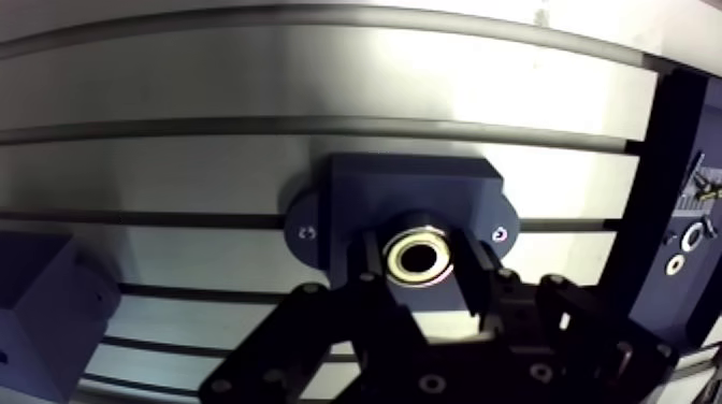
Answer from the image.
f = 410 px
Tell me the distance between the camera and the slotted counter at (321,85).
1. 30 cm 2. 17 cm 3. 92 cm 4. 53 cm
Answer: 2.
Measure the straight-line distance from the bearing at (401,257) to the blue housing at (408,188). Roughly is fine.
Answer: 3 cm.
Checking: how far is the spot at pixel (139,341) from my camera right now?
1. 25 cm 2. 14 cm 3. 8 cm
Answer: 1.
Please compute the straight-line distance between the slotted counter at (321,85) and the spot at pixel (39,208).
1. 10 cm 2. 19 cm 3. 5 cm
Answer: 2.
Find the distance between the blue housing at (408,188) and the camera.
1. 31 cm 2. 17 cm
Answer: 2.
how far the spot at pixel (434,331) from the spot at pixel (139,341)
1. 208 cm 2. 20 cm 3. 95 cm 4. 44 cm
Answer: 2.
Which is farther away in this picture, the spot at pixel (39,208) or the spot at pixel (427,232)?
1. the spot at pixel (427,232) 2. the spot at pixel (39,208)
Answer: 2.
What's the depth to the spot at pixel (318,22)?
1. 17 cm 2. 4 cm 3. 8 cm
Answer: 1.
